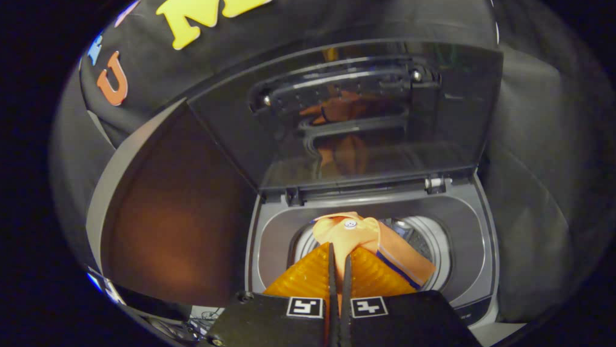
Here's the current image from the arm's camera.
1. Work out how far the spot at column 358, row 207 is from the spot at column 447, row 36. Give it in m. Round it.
approx. 0.55 m
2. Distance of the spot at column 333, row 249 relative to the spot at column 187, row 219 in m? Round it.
approx. 0.23 m
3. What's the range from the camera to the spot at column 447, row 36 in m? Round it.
approx. 0.28 m
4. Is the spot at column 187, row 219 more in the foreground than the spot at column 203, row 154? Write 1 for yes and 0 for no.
1
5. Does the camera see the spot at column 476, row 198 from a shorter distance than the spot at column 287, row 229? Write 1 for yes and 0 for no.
1
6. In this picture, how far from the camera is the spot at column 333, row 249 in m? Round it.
approx. 0.13 m
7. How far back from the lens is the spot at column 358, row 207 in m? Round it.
approx. 0.26 m
